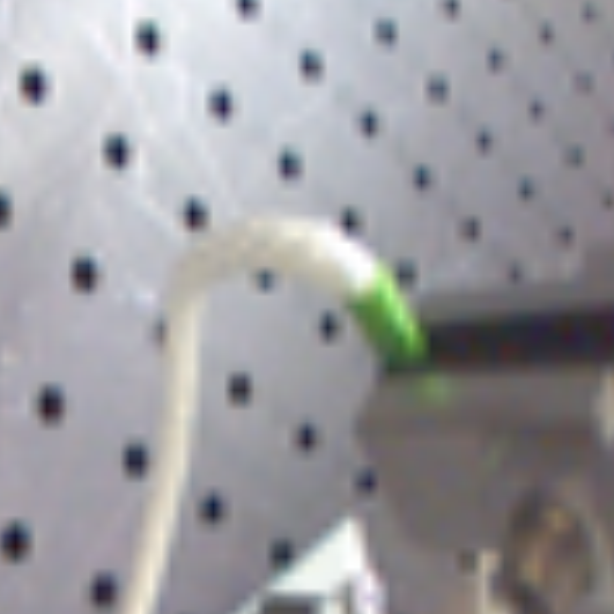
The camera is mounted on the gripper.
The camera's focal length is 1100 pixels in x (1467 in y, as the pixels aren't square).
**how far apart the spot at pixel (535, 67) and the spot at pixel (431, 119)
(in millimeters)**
64

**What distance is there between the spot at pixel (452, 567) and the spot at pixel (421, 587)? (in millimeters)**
15

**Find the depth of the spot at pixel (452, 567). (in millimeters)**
330

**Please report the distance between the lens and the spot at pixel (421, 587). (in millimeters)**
319

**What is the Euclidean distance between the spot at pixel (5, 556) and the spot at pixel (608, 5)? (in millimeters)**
302

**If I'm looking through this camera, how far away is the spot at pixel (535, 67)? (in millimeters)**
382

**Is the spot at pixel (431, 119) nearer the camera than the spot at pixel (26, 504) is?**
no

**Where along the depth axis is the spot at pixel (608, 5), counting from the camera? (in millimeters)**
425

